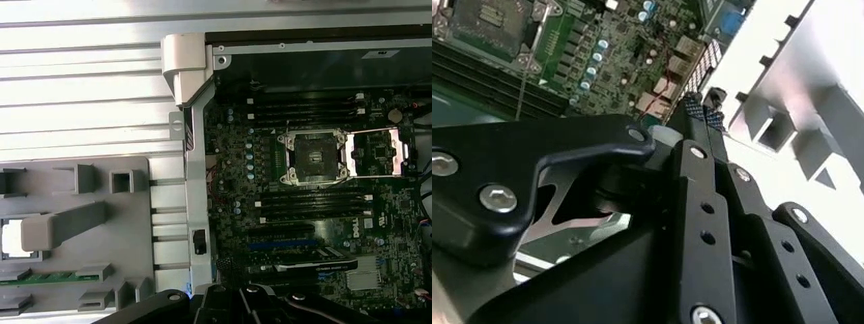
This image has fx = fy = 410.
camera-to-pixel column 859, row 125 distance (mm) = 314
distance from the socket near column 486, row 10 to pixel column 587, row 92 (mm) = 105
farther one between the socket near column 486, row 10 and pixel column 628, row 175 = socket near column 486, row 10
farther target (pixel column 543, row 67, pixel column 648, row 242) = pixel column 543, row 67
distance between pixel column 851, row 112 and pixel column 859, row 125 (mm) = 22
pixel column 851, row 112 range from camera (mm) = 331
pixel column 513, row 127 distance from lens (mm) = 93
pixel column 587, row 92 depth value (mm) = 369
